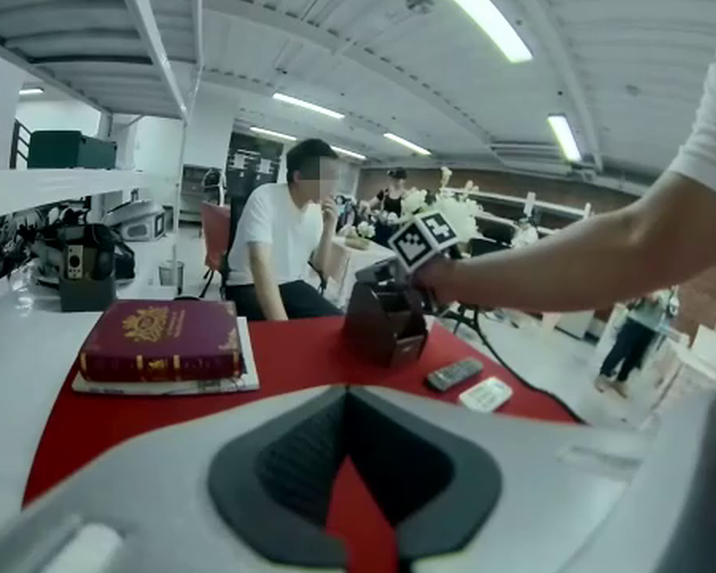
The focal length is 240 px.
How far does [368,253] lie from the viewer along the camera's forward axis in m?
2.093

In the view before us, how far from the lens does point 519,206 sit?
3.797m

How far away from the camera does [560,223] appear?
3346 mm

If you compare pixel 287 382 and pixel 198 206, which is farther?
pixel 198 206

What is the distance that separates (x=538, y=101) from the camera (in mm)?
2050

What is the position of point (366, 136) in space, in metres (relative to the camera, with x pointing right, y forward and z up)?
(0.241, 4.878, 3.424)

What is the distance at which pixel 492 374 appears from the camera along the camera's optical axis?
0.493 meters

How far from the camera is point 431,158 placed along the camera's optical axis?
16.706 feet

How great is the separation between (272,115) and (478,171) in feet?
15.387

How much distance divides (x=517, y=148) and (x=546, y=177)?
2.605 ft

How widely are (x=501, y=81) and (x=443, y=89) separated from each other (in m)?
0.848

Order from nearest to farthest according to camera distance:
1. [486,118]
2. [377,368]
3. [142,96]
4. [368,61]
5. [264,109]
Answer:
[377,368] → [142,96] → [368,61] → [486,118] → [264,109]

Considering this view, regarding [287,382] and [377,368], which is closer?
[287,382]

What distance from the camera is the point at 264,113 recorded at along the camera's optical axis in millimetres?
4256

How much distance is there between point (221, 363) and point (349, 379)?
0.205 metres

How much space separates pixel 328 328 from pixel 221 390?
11.00 inches

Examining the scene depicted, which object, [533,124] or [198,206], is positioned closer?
[533,124]

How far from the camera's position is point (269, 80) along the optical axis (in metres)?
2.980

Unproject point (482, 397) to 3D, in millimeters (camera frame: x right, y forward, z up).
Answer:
(218, 382, -195)

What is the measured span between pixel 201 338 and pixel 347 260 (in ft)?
5.724

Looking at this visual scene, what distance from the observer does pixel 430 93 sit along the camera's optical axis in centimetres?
265.2

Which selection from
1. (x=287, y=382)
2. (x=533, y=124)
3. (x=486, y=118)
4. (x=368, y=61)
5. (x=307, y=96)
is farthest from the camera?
(x=307, y=96)

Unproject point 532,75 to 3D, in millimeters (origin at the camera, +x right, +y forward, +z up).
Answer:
(1890, 1666, 2147)
